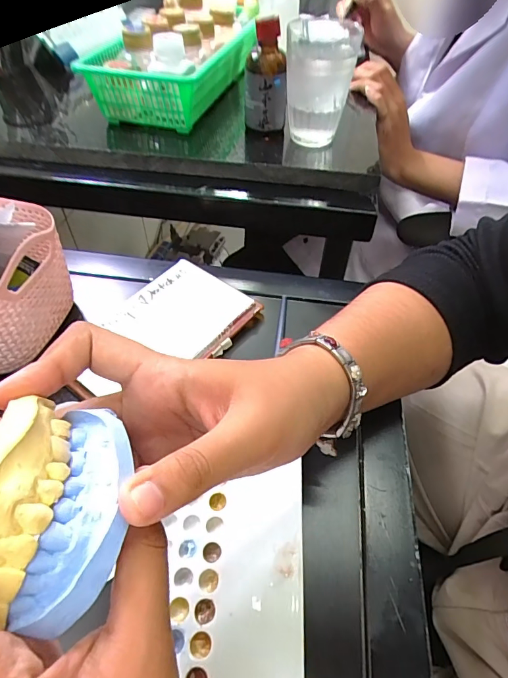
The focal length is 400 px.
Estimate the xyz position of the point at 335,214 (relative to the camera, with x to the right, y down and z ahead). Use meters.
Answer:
(0.077, -0.118, 0.383)

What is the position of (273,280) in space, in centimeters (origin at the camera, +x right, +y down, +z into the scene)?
(1.8, -5.5, 38.4)

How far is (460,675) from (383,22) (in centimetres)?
78.5

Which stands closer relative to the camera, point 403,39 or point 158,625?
point 158,625

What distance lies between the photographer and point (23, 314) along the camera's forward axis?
28.0 centimetres

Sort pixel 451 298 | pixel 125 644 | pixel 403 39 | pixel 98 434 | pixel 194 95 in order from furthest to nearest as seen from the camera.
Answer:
pixel 403 39 → pixel 194 95 → pixel 451 298 → pixel 98 434 → pixel 125 644

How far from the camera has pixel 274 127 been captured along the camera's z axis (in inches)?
16.72

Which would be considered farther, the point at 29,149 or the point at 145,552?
the point at 29,149

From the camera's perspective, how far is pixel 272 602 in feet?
0.702

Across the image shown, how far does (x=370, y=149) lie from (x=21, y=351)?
409mm

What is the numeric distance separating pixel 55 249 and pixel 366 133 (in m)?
0.345

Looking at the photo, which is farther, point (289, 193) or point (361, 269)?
point (361, 269)

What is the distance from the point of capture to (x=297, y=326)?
1.224ft

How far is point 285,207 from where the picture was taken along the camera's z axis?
1.266 feet

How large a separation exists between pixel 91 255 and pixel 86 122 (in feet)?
1.202

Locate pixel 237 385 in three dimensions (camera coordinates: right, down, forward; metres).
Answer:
(-0.007, 0.019, 0.168)

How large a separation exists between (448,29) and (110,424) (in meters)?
0.695

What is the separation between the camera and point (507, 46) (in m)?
0.467

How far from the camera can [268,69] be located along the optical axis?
1.323ft

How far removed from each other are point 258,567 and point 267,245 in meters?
0.302

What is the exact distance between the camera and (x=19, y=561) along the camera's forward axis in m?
0.113

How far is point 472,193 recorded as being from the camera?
499 millimetres

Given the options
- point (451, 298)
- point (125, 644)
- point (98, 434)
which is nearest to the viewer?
point (125, 644)
